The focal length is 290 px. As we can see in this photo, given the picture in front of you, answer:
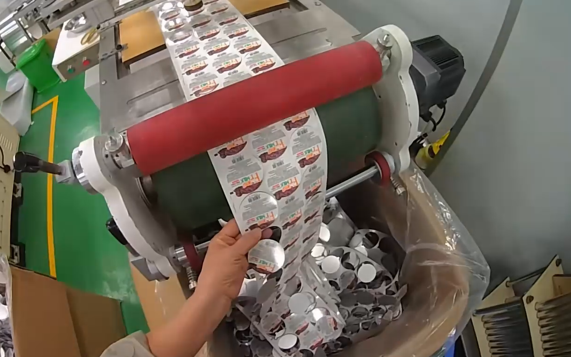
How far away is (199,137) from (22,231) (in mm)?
2016

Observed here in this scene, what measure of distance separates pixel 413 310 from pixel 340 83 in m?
0.67

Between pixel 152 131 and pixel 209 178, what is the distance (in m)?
0.12

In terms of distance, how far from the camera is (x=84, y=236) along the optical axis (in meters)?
1.46

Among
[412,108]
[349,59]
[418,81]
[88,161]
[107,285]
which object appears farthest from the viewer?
[107,285]

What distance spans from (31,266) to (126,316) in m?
0.82

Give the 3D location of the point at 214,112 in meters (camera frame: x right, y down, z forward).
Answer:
(-0.087, -0.081, 0.340)

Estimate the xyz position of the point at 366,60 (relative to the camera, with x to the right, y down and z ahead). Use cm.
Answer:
(12.2, -16.3, 37.6)

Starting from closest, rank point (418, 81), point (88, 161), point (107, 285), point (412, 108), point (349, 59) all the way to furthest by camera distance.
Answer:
point (88, 161)
point (349, 59)
point (412, 108)
point (418, 81)
point (107, 285)

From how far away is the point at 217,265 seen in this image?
35.1 cm

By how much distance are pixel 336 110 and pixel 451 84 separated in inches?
13.84

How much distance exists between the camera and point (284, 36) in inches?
19.32

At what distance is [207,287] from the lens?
33.7cm

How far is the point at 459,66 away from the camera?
0.54m

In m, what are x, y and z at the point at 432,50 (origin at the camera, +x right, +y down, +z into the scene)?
(0.341, -0.264, 0.530)

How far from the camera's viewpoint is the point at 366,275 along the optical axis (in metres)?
0.81

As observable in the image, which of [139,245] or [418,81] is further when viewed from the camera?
[418,81]

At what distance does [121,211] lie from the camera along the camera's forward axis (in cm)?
34.1

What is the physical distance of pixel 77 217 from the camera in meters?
1.50

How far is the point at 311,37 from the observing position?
0.49 metres

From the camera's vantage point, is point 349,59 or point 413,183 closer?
point 349,59

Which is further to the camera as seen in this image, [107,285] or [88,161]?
[107,285]

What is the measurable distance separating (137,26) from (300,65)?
462 millimetres
